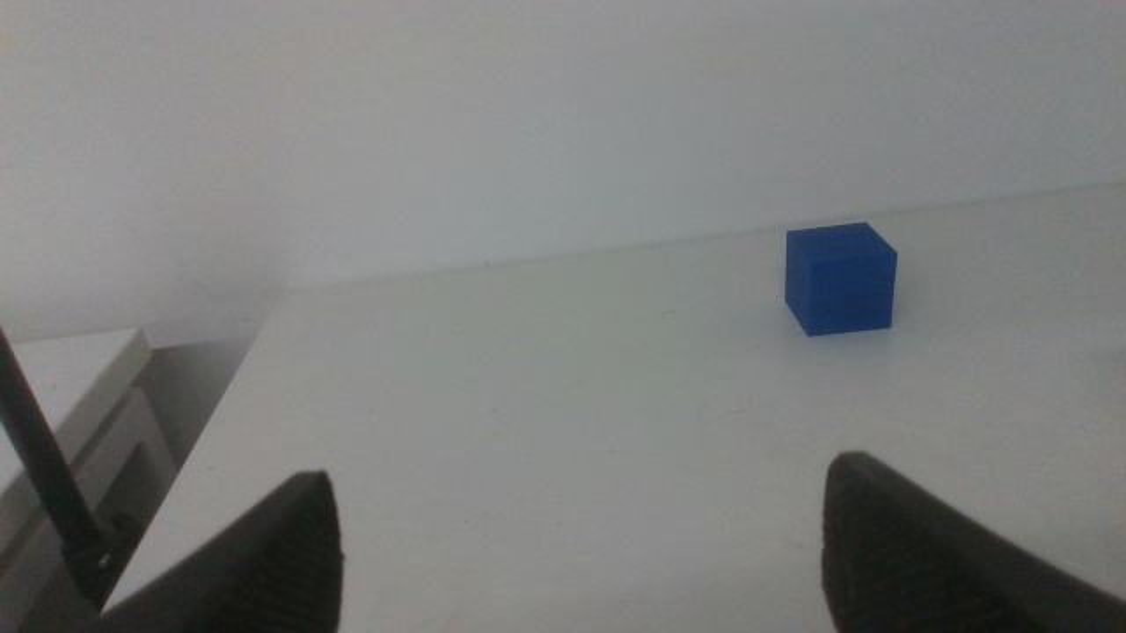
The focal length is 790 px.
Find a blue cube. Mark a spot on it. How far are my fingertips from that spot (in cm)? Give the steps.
Where the fingertips would meet: at (596, 511), depth ≈ 11.9 cm
Blue cube: at (841, 257), depth ≈ 47.1 cm
Ahead = object depth - fingertip depth = 47.1 - 11.9 = 35.2 cm
Right of the fingertips ≈ 15.6 cm
Down from the fingertips ≈ -6.6 cm
Straight-line distance = √(ahead² + right² + down²) = √(35.2² + 15.6² + (-6.6)²) = 39.1 cm
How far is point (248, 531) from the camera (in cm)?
9.6
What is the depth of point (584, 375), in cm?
49.3
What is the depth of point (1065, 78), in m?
0.611
